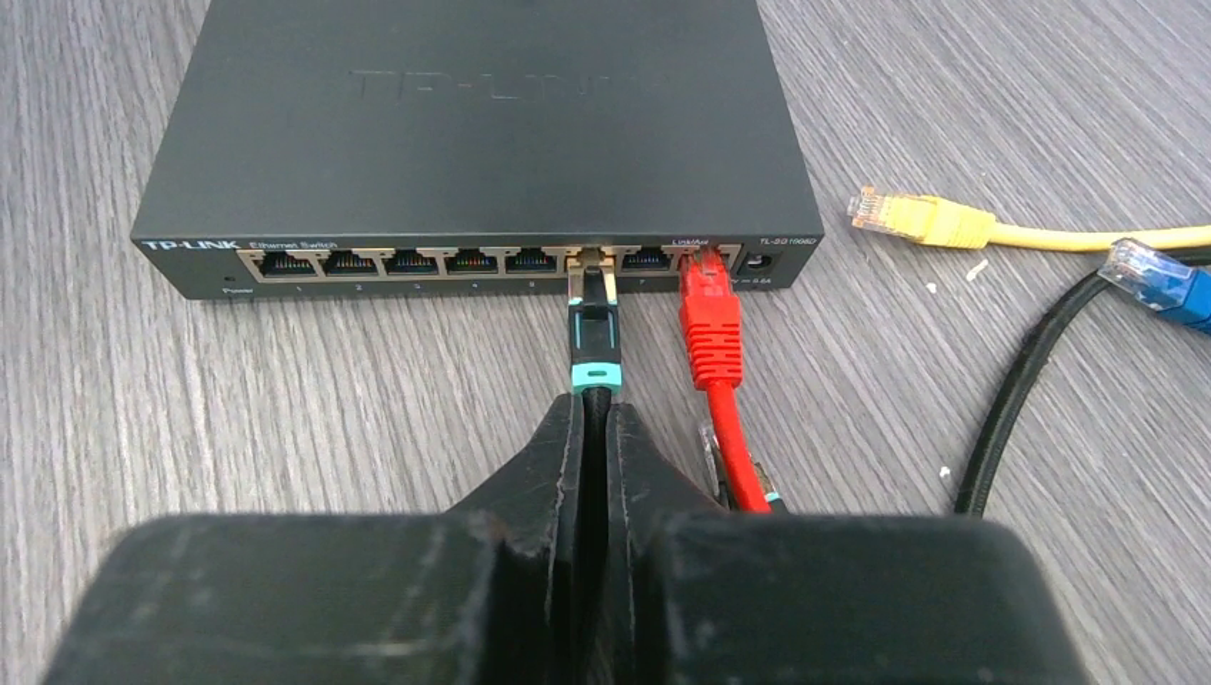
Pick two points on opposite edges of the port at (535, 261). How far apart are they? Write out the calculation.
Actual size ~ 1.2 cm
Edges: (506, 261), (556, 261)
Size in the image = 556 - 506 = 50 px
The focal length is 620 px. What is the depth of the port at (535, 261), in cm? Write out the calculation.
Depth = focal length * actual size / size in the image = 620 * 1.2 / 50 = 14.9 cm
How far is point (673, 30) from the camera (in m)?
0.179
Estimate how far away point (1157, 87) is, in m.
0.232
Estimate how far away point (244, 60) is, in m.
0.157
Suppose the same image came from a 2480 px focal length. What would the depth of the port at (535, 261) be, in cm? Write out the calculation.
Depth = focal length * actual size / size in the image = 2480 * 1.2 / 50 = 59.5 cm
